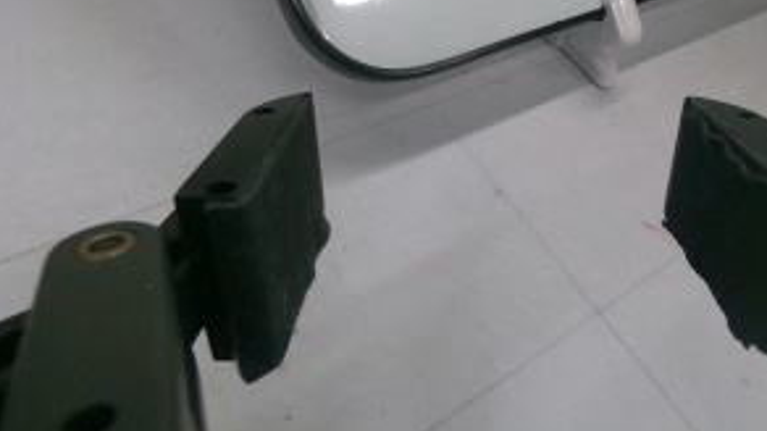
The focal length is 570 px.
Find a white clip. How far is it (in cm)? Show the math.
Position in the image: (587, 43)
Opposite edges: (578, 65), (637, 5)
Apparent size = sqrt((637 - 578)^2 + (65 - 5)^2) = 84 px
Physical size: about 3.2 cm
Distance = focal length * physical size / apparent size = 570 * 3.2 / 84 = 21.7 cm
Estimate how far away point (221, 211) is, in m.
0.07
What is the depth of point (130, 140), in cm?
17.0
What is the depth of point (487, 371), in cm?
15.3
